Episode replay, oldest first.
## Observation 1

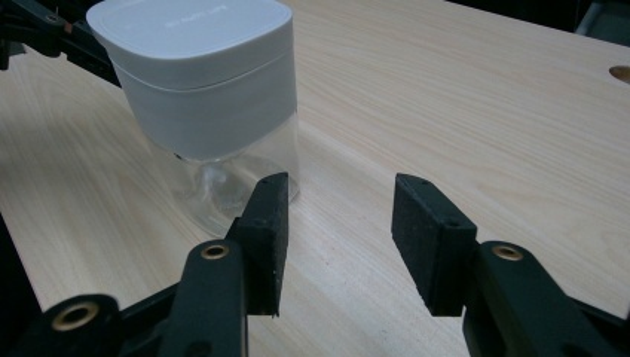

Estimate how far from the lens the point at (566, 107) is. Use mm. 298
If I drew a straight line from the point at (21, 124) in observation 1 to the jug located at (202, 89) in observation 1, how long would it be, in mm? 259
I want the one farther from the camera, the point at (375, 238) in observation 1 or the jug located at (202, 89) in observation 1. point at (375, 238) in observation 1
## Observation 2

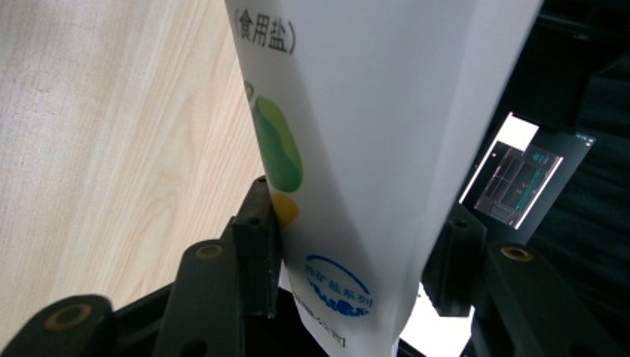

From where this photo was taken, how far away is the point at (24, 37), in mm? 133
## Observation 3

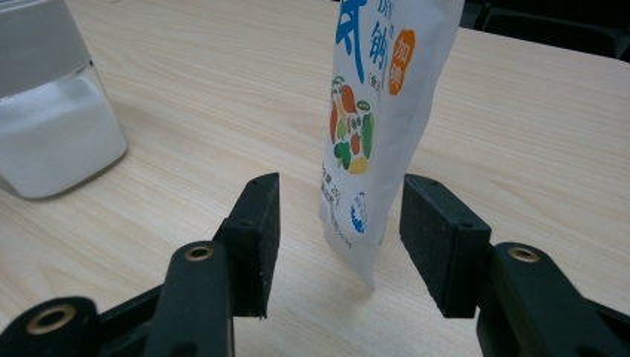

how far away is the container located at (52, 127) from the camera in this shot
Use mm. 181
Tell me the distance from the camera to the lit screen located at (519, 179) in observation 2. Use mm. 1173
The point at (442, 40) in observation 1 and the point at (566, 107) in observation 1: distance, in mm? 165
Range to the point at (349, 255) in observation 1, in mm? 188
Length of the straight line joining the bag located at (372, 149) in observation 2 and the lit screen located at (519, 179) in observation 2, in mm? 1333
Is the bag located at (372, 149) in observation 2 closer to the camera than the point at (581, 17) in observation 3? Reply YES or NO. YES
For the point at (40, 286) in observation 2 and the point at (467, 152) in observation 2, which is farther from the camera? point at (40, 286) in observation 2
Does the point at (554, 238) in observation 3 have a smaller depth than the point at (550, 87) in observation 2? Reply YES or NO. YES
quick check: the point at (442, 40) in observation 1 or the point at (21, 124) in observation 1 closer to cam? point at (21, 124) in observation 1
